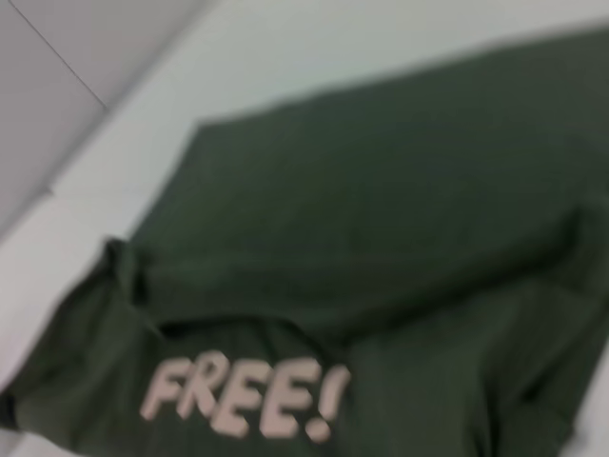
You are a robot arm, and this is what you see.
<question>What distance separates the point at [577, 171] from the camera?</question>
<answer>39.4 centimeters</answer>
<question>Could you tell me how far apart the point at [166, 288] and the point at [406, 252] really are?</question>
<answer>24.5 centimeters</answer>
<question>Measure how far the point at [485, 324] and the point at [173, 420] are from each other.</question>
<answer>23.6 centimeters</answer>
<question>How far does the point at [406, 252] lie from the point of view of this shot?</question>
<answer>41.8 centimeters</answer>
<question>Straight-line distance, the point at [236, 360] to the point at [577, 171]?</question>
<answer>27.6 centimeters</answer>
